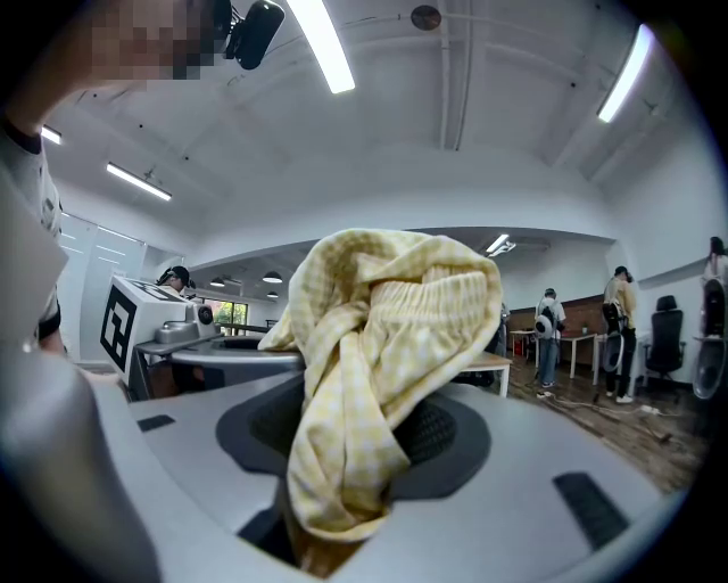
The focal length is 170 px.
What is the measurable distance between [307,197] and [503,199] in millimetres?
2313

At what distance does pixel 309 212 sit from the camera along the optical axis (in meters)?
1.99

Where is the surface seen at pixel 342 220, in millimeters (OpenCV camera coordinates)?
(-162, -790, 1833)

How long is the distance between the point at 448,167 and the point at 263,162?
258.4 centimetres

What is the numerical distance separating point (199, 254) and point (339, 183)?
2.99 metres

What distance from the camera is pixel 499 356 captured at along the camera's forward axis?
1.34m

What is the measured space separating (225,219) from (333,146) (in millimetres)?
2241

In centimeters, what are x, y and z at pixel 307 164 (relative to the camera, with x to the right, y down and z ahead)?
(-72.7, -185.5, 213.5)

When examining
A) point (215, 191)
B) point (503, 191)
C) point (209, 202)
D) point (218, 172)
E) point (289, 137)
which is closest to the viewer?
point (503, 191)

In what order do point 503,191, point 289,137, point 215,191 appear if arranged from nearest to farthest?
point 503,191 < point 289,137 < point 215,191

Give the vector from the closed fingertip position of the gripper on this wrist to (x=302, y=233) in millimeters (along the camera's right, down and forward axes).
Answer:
(-657, -738, 1847)

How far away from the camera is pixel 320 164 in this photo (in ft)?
6.81

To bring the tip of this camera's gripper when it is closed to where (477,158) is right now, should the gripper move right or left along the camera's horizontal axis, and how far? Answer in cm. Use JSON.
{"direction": "right", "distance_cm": 144.0}

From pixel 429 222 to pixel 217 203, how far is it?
12.835ft

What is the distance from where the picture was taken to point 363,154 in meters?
1.91

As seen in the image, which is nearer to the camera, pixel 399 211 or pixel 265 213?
pixel 399 211

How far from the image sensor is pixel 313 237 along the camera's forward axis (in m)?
1.90

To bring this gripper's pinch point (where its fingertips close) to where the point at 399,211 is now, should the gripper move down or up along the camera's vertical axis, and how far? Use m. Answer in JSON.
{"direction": "up", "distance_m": 0.885}

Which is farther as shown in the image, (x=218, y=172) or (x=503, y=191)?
(x=218, y=172)

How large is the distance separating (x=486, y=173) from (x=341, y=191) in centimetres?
172.2

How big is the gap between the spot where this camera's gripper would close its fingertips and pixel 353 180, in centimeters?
227.9

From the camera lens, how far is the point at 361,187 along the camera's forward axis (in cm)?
184.9

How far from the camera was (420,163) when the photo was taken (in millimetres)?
1689

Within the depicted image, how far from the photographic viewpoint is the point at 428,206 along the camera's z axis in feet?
5.21

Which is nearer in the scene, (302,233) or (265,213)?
(302,233)

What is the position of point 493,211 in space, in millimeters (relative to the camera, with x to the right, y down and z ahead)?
(1382, -814, 1391)

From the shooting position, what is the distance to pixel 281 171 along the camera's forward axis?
2.27 meters
